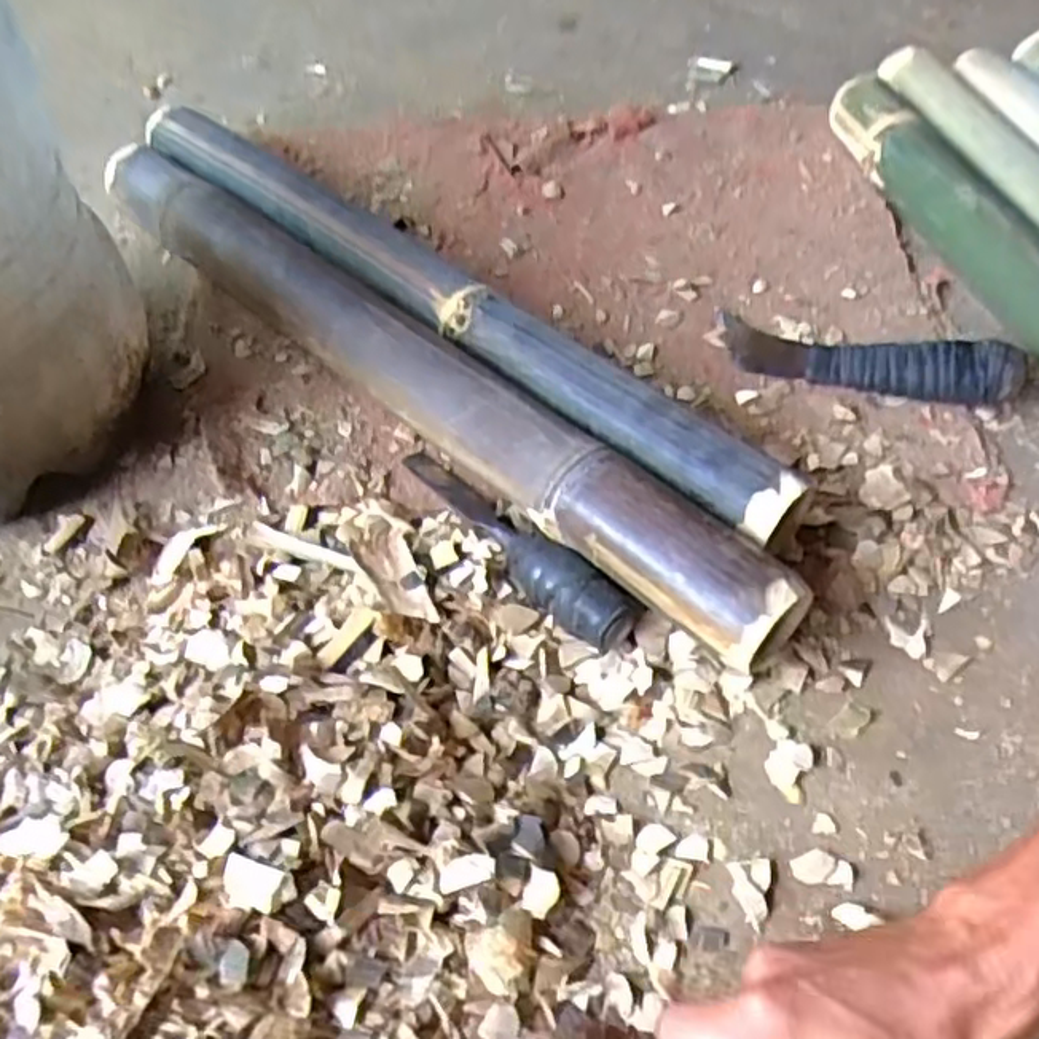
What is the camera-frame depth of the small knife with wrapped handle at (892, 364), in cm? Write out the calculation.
Opposite edges: (725, 344), (1026, 378)
Actual span across the view ≈ 21.6 cm
Apparent span = √((1026 − 725)² + (378 − 344)²) = 303 px
Focal length ≈ 930 px
Distance from the camera = focal length × actual span / apparent span = 930 × 21.6 / 303 = 66.3 cm
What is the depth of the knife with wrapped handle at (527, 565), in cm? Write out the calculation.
Opposite edges: (406, 458), (629, 639)
Actual span across the view ≈ 17.7 cm
Apparent span = √((629 − 406)² + (639 − 458)²) = 287 px
Distance from the camera = focal length × actual span / apparent span = 930 × 17.7 / 287 = 57.4 cm
